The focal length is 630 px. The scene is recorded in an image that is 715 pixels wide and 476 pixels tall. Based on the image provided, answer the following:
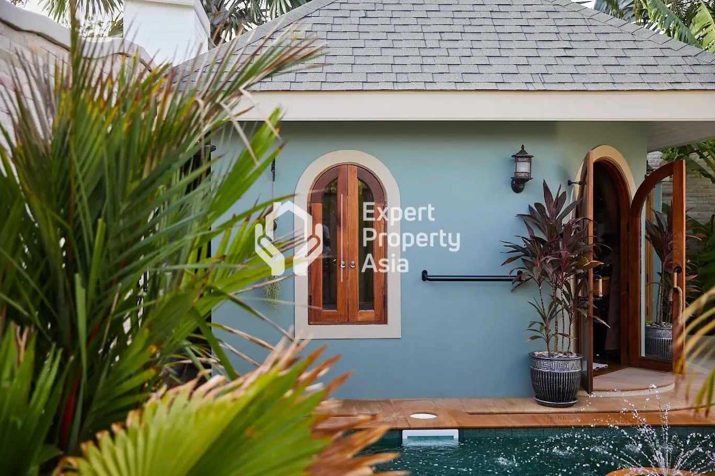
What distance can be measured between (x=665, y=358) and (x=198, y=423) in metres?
7.42

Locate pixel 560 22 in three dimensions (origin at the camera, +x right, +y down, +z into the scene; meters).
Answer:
(2.23, -2.36, 6.85)

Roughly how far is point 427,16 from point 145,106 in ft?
19.2

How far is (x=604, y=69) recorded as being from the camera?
19.9 ft

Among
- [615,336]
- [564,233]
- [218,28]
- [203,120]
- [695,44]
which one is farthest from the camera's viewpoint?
[695,44]

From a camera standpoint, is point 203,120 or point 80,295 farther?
point 203,120

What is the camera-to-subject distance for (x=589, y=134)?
21.5 feet

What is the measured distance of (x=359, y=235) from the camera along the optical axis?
630 cm

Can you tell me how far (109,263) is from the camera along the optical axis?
1398 mm

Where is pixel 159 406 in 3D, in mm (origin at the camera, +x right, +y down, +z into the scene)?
(-361, 307, 1142)

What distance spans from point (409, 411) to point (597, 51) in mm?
4068

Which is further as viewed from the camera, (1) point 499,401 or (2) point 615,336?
(2) point 615,336

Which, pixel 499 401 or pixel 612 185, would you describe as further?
pixel 612 185

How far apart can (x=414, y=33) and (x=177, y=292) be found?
5785 mm

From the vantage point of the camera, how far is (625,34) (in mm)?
6707

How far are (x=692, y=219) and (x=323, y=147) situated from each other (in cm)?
726

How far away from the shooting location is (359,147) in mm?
6266

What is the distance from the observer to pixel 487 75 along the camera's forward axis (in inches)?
233

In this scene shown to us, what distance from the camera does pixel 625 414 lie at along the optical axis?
5594mm

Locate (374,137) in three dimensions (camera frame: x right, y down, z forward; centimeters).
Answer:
(17, -101, 627)

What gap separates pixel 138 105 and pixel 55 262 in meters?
0.40

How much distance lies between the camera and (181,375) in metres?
2.13

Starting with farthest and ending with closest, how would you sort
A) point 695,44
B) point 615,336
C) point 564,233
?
point 695,44
point 615,336
point 564,233
